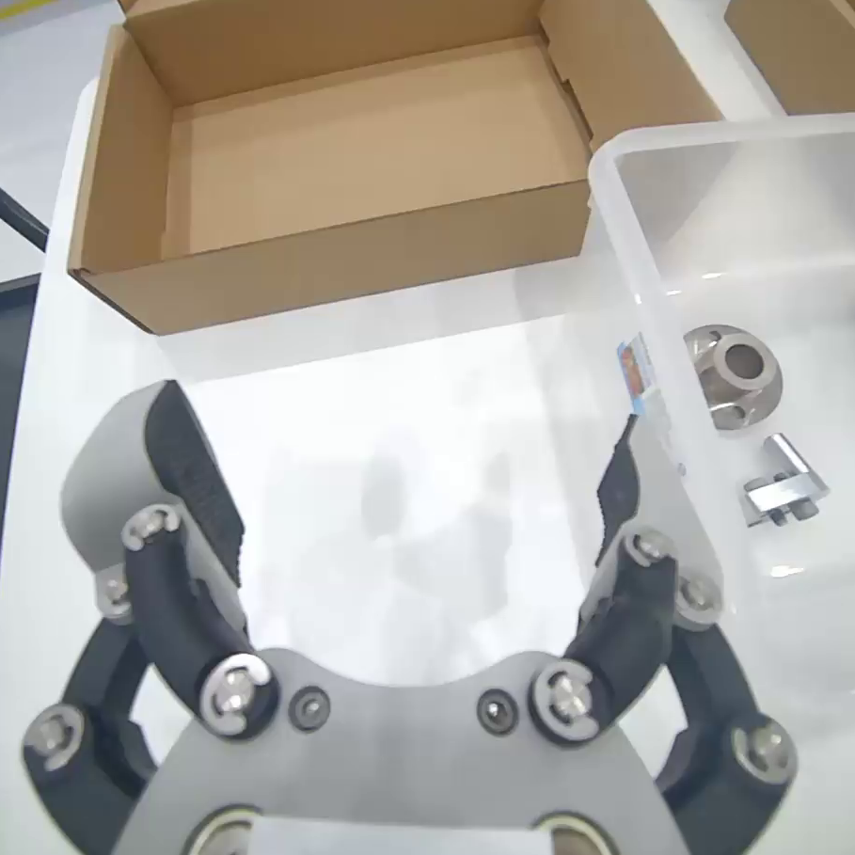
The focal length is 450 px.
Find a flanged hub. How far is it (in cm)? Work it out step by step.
Position in the image: (732, 369)
Edges: (722, 326), (756, 424)
Size in pixels = √((756 - 722)² + (424 - 326)²) = 104 px
Real size ≈ 5.2 cm
Distance = focal length · real size / size in pixels = 450 · 5.2 / 104 = 22.5 cm
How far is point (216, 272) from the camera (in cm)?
22.1
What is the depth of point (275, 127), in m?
0.32
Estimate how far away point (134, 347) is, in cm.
26.7
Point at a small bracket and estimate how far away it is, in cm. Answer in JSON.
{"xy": [784, 490], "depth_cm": 19.1}
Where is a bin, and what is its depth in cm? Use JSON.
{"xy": [728, 134], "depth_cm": 17.1}
